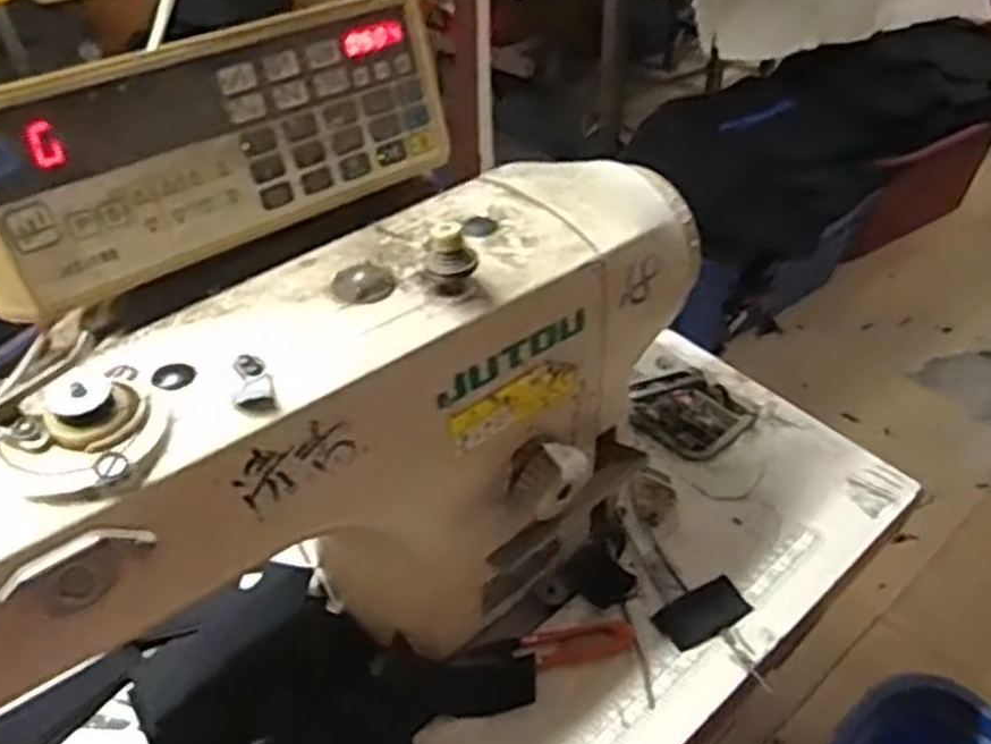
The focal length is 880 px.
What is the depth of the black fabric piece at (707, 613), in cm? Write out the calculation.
Edge pixels: (662, 637), (735, 584)
Real size ≈ 5.7 cm
Apparent size = √((735 − 662)² + (637 − 584)²) = 90 px
Depth = focal length × real size / apparent size = 880 × 5.7 / 90 = 55.7 cm
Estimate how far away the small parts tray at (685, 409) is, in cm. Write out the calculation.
Edge pixels: (637, 380), (732, 445)
Real size ≈ 8.9 cm
Apparent size = √((732 − 637)² + (445 − 380)²) = 115 px
Depth = focal length × real size / apparent size = 880 × 8.9 / 115 = 68.1 cm
